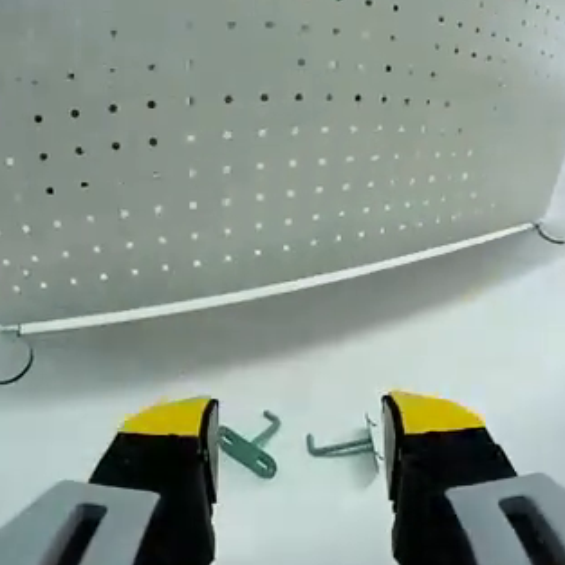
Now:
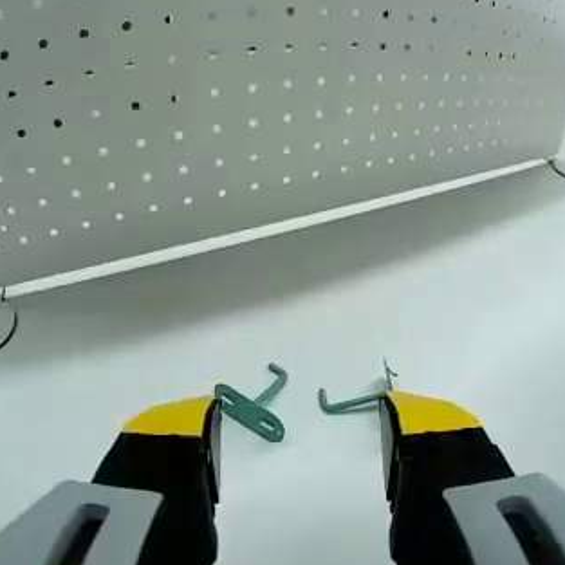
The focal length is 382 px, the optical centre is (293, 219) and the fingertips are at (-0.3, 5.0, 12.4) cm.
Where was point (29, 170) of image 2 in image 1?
[55, 224]
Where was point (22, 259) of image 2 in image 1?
[40, 301]
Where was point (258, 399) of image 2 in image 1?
[254, 441]
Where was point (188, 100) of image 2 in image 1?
[202, 175]
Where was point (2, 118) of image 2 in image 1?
[33, 175]
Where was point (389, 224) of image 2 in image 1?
[378, 288]
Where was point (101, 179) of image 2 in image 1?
[121, 238]
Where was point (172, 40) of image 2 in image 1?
[191, 120]
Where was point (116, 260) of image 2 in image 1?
[128, 310]
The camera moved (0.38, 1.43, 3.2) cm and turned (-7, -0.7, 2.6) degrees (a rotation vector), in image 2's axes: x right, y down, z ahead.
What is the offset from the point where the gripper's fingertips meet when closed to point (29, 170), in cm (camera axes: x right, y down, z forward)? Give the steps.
Match in image 1: (55, 224)
Lens distortion: too large to triangulate
Depth ≈ 20.4 cm
Right of the camera ≈ -17.1 cm
Down from the camera ≈ -3.2 cm
Offset = (right, down, depth) − fingertips = (-17.1, -3.2, 20.4) − (-0.3, 5.0, 12.4) = (-16.8, -8.2, 8.0) cm
Would the fingertips close on that exact spot? no
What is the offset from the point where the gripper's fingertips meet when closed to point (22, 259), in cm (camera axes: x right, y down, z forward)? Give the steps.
Match in image 1: (40, 301)
Lens distortion: too large to triangulate
Depth ≈ 23.2 cm
Right of the camera ≈ -20.2 cm
Down from the camera ≈ 2.9 cm
Offset = (right, down, depth) − fingertips = (-20.2, 2.9, 23.2) − (-0.3, 5.0, 12.4) = (-19.9, -2.1, 10.8) cm
Would the fingertips close on that exact spot? no
